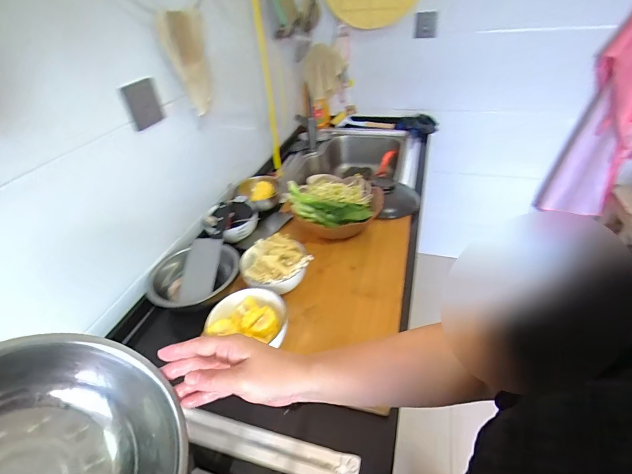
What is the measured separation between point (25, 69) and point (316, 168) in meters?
0.861

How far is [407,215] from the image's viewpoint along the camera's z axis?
3.006 ft

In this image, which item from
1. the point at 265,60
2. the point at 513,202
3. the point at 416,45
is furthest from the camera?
the point at 513,202

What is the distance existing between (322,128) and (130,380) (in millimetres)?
1277

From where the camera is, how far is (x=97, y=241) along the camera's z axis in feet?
3.090

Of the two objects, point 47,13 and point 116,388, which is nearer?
point 116,388

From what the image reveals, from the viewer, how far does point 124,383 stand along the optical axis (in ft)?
1.080

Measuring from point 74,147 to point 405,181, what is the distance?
1.211 m

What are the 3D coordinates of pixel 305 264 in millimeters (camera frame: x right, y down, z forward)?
(-21, 57, 684)

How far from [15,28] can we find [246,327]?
70.7 cm

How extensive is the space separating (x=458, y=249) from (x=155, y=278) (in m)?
1.599

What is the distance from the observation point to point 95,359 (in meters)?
0.313

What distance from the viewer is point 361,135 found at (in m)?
1.394

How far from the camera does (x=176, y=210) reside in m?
1.043

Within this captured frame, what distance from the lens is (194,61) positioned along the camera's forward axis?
0.751 metres

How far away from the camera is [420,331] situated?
356 millimetres

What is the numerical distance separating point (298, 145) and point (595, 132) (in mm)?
1106

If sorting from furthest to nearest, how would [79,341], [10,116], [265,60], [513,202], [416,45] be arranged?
1. [513,202]
2. [416,45]
3. [265,60]
4. [10,116]
5. [79,341]

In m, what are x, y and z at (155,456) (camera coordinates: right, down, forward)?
(-0.156, 0.213, 0.317)

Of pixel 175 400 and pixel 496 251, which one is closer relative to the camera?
pixel 175 400

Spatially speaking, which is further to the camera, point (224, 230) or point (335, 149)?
point (335, 149)

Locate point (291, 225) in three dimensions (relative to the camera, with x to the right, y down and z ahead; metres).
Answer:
(-0.063, -0.029, 0.859)

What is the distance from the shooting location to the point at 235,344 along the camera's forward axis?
302mm
